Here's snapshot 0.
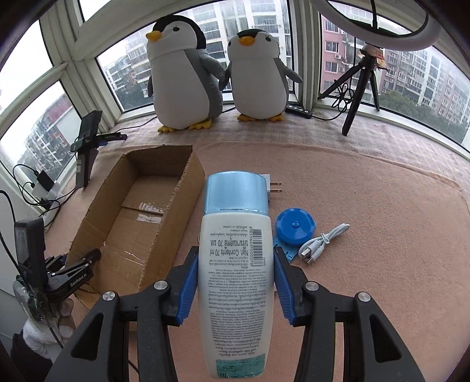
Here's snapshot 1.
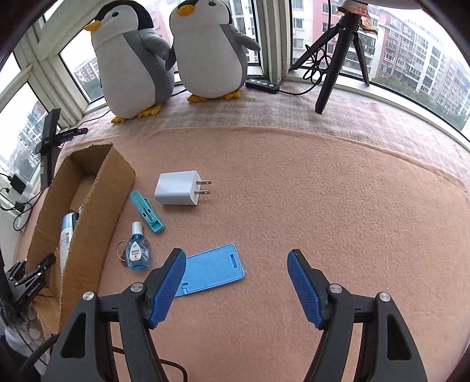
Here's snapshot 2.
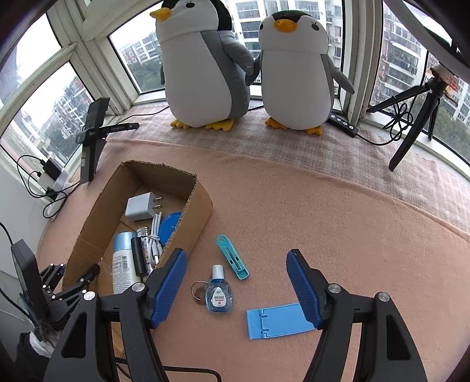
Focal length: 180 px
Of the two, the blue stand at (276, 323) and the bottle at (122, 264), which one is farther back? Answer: The bottle
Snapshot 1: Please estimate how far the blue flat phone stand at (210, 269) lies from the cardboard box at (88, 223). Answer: 5.8 inches
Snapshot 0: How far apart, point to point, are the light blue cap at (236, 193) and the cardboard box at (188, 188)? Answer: 5.6 inches
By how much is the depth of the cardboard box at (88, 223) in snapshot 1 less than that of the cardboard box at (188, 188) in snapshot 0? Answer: 3.2 inches
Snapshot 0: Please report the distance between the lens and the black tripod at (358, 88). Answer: 10.3 inches
